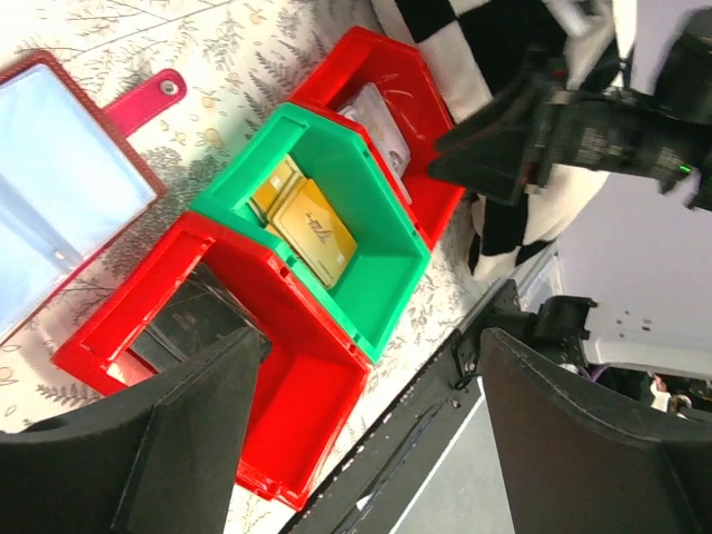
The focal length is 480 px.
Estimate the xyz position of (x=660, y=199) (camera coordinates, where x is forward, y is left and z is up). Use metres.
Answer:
(0.765, -0.505, 0.112)

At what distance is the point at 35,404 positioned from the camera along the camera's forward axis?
11.12 inches

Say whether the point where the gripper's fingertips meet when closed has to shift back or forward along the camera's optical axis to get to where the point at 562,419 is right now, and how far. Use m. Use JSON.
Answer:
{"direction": "back", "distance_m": 0.066}

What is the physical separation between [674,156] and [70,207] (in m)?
0.41

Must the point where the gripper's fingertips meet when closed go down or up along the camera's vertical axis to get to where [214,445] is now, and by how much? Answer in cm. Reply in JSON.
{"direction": "down", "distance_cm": 2.0}

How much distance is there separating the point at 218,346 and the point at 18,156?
22.0 cm

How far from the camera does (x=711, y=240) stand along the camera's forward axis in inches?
29.37

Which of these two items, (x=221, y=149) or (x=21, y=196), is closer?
(x=21, y=196)

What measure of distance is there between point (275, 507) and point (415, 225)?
0.906 feet

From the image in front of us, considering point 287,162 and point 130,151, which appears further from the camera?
point 287,162

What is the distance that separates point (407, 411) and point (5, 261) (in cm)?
41.9

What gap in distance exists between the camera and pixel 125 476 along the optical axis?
71 millimetres

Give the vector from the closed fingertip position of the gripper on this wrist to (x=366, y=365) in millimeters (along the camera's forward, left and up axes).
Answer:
(231, -4, -58)

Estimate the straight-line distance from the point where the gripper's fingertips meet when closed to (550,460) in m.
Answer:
0.07

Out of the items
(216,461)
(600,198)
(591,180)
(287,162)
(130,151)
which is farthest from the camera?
(600,198)

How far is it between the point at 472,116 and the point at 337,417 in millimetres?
280

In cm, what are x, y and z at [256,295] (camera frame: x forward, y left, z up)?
(35.0, 7.1, -2.1)

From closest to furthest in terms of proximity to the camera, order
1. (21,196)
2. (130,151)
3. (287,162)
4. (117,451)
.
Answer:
1. (117,451)
2. (21,196)
3. (130,151)
4. (287,162)

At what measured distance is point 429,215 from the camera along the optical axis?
46.9 cm

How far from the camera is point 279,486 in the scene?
1.041 feet

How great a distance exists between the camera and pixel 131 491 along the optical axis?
0.07 metres

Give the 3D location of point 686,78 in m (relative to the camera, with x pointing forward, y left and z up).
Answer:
(0.306, -0.221, 0.126)

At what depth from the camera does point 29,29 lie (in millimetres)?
279

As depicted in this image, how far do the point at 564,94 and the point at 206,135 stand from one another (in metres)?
0.26

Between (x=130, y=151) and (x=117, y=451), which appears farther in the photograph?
(x=130, y=151)

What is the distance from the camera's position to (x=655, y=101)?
0.33 metres

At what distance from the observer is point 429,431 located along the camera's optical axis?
58.7cm
